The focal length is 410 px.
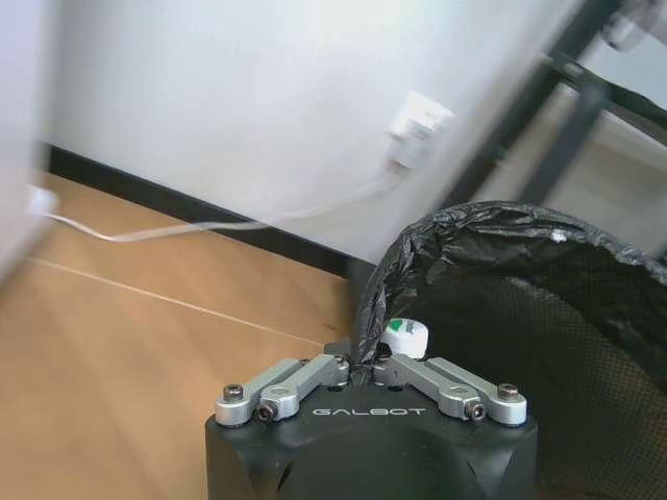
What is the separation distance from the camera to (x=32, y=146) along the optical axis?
0.50 metres

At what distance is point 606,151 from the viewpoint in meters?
0.83

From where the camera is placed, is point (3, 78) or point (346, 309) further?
point (346, 309)

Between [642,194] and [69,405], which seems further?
[642,194]

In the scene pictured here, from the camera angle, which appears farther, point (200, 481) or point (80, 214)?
point (80, 214)

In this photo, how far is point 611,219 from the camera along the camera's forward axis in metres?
0.92

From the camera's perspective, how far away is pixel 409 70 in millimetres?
717

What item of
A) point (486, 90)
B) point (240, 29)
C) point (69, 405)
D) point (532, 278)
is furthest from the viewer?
point (486, 90)

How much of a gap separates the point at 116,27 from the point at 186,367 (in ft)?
1.82

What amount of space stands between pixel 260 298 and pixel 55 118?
0.50 m

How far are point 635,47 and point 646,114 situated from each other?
0.33 meters

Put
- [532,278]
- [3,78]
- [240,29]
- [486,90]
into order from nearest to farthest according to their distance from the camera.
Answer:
1. [532,278]
2. [3,78]
3. [240,29]
4. [486,90]

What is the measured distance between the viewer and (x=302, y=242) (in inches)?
36.01

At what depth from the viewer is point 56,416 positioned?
0.48m

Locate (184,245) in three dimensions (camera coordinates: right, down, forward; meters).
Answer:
(-0.298, -0.022, 0.813)

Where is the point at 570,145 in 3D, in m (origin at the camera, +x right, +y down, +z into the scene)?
(0.306, -0.145, 0.529)

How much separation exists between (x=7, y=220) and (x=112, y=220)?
277 mm

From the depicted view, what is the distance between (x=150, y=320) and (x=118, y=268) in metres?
0.12

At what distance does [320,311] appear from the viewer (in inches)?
33.30

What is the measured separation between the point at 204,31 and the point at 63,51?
9.48 inches

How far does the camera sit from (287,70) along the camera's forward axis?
2.324 ft

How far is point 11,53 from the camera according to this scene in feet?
1.27

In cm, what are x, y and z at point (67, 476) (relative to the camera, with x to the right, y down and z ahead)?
(-29.4, 24.2, 44.6)
